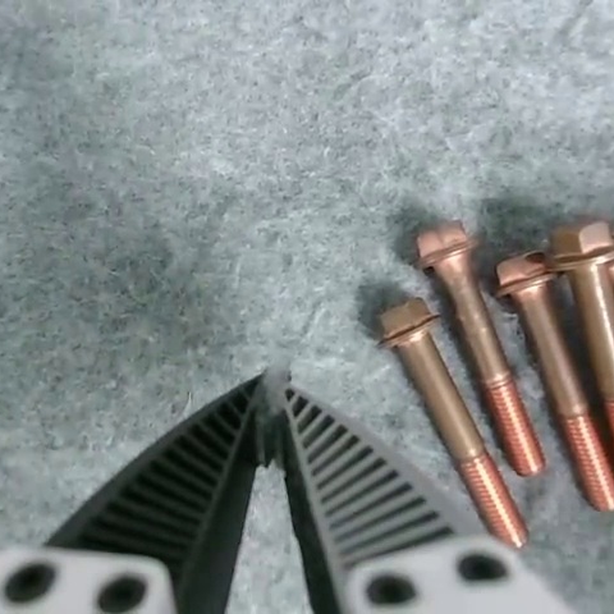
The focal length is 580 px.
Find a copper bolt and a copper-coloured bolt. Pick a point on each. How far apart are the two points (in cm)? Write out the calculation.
Copper bolt: pixel (526, 278), depth ≈ 16.1 cm
Copper-coloured bolt: pixel (447, 248), depth ≈ 16.4 cm
Difference across the image ≈ 2.3 cm
Depth difference = 16.4 - 16.1 = 0.3 cm
Total distance = √(difference across the image² + depth difference²) = √(2.3² + 0.3²) = 2.3 cm
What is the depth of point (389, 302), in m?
0.18
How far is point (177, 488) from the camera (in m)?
0.10
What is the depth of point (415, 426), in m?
0.17
